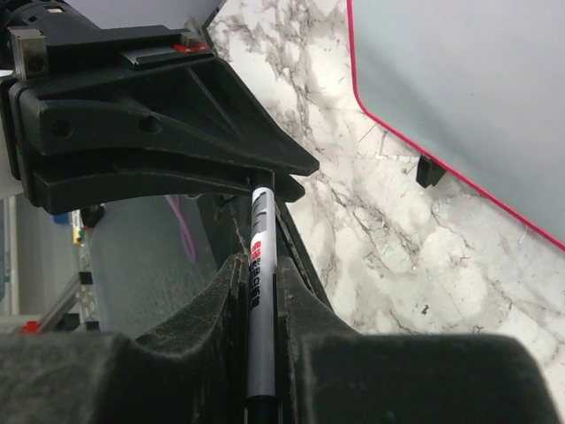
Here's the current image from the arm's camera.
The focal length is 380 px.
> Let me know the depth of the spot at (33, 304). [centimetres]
~201.2 cm
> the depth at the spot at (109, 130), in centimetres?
~15.3 cm
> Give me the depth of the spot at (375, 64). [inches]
~13.4 in
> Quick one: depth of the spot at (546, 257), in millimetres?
~302 mm
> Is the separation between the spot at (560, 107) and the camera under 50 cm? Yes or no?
yes
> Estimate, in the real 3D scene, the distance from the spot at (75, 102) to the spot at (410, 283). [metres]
~0.326 m
